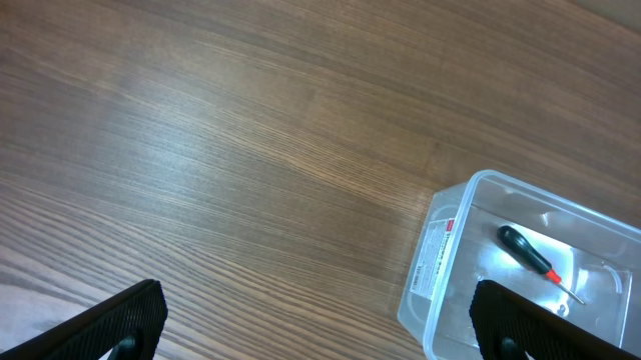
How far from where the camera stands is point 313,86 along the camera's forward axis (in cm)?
39.7

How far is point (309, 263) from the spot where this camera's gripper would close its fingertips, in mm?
278

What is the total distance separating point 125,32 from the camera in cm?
37.5

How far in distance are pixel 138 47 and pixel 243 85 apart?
0.420 ft

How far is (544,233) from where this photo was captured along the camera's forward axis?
0.412 metres

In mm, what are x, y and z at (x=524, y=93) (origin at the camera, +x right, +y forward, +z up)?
(276, 439, 120)

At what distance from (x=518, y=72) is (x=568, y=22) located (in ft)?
0.401

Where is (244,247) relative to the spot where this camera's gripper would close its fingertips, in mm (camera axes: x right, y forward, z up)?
(-83, 264, -39)

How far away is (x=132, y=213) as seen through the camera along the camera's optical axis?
1.140ft

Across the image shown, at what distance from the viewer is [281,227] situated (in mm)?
368

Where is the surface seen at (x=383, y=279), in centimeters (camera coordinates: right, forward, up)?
(7.1, 37.6, -11.4)

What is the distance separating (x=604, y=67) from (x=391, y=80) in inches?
12.81

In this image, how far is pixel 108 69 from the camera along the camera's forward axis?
366 mm

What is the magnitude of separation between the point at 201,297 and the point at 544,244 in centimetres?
42.0

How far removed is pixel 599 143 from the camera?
1.458 feet

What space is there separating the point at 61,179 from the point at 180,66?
177mm

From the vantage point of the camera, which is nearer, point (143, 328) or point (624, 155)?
point (143, 328)

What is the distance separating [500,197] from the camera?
350 millimetres

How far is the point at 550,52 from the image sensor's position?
454mm

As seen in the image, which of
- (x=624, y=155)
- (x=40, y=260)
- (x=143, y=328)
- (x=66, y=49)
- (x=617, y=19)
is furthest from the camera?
(x=617, y=19)

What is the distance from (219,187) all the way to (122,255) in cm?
12.2

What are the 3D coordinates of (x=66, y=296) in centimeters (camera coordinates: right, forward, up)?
(-25.9, 32.7, -11.7)

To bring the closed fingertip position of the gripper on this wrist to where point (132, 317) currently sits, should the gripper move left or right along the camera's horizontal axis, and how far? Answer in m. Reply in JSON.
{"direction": "left", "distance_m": 0.045}

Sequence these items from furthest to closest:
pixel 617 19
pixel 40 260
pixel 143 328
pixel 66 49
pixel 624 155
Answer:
pixel 617 19
pixel 624 155
pixel 66 49
pixel 40 260
pixel 143 328

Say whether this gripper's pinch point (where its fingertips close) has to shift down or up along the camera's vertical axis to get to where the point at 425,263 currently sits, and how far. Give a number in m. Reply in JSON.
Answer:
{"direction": "down", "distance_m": 0.054}

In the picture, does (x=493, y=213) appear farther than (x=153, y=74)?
Yes
